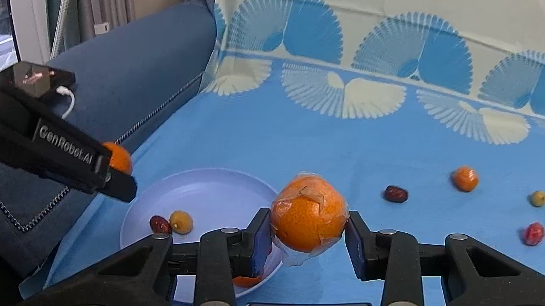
If the aim is to nudge the red fruit @ (533,234) so it ends up further from the phone, should the gripper contact the red fruit @ (533,234) on its right or left side from the camera's perspective? left
Pulled directly away from the camera, would the phone lead the way ahead of the plastic-wrapped orange @ (308,211)? yes
If the plastic-wrapped orange @ (308,211) and the phone swapped places, which one would move rightward in the picture, the phone or the plastic-wrapped orange @ (308,211)? the phone
Suppose a radar at the camera lens pinged once. Would the echo off the plastic-wrapped orange @ (308,211) arrive after the echo off the phone? no
